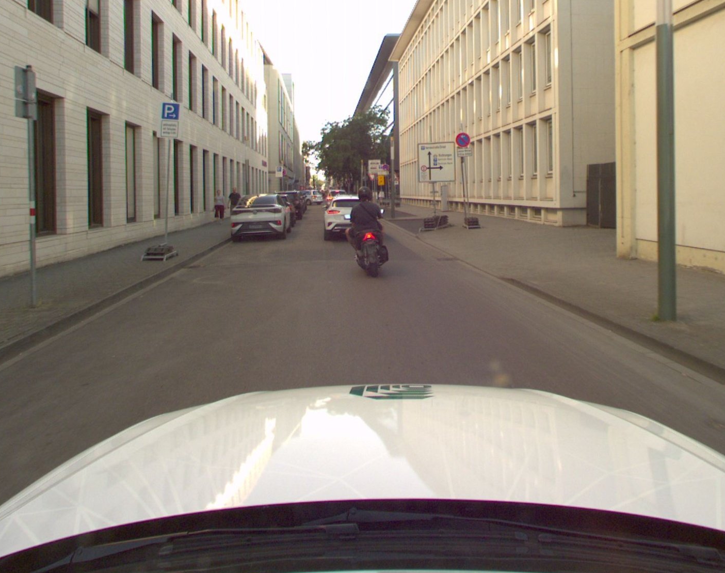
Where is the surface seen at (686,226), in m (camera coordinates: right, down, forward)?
(5.51, -1.00, 8.24)

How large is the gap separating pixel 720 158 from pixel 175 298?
8.82 m

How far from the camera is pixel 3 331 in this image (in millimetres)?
6027

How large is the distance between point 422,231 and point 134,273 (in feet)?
34.9

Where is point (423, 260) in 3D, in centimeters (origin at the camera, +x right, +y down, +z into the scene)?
(147, -64, 1189)

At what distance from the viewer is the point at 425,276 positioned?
31.2 feet

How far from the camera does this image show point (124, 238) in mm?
14778

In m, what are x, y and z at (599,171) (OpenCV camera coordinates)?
(7.80, -3.69, 15.69)

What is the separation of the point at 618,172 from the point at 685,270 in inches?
101

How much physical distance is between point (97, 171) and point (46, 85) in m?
3.37

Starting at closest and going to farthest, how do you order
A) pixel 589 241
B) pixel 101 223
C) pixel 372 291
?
1. pixel 372 291
2. pixel 589 241
3. pixel 101 223

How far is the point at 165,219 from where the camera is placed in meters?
18.4

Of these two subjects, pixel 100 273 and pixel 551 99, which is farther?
pixel 551 99

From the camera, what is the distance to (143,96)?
15.6 m

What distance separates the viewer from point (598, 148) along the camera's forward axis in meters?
16.1

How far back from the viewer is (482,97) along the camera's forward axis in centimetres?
2362

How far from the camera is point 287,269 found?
10.7 metres

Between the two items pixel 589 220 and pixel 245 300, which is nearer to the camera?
pixel 245 300

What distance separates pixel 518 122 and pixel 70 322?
17.7m

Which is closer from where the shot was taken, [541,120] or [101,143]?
[101,143]

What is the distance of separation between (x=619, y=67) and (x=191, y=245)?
1228cm

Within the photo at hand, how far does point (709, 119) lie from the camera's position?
737 centimetres

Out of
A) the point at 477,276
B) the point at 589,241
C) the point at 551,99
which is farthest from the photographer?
the point at 551,99
